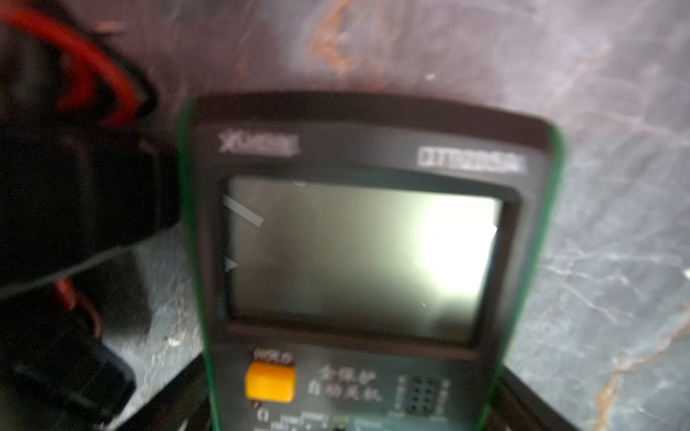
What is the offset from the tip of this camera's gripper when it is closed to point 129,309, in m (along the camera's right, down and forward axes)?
(-0.089, -0.012, 0.005)

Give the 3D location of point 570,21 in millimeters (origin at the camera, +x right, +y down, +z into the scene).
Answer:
(58, -45, 61)

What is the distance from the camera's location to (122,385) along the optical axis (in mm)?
83

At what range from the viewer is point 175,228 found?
0.287 feet

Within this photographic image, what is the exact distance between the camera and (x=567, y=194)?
0.243 feet

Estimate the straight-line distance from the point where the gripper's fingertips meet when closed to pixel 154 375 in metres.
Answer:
0.090

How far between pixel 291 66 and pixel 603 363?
0.149m

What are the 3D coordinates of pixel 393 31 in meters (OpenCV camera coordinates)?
(0.014, -0.045, 0.065)

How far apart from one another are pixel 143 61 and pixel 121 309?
91mm

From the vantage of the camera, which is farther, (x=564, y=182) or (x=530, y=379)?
(x=530, y=379)

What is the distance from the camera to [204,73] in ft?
0.233

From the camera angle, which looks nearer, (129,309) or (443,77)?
(443,77)

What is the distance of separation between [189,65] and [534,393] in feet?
0.414

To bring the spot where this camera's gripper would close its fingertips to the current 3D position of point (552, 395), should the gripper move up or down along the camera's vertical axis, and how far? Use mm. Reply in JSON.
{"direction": "down", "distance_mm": 20}

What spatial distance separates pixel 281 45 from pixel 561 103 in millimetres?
79

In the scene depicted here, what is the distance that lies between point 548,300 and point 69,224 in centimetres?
13.5

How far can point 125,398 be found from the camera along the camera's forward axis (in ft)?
0.276

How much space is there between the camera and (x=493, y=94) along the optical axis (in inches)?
2.66

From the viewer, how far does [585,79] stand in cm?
6.5

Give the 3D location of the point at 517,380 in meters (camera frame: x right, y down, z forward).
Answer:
(0.048, 0.043, 0.066)

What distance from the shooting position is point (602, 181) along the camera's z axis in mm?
72

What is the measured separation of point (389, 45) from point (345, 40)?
12mm

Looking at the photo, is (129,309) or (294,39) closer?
(294,39)

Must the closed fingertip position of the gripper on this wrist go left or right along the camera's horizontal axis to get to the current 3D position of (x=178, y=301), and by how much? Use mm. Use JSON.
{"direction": "left", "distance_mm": 66}

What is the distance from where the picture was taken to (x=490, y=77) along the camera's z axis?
0.066m
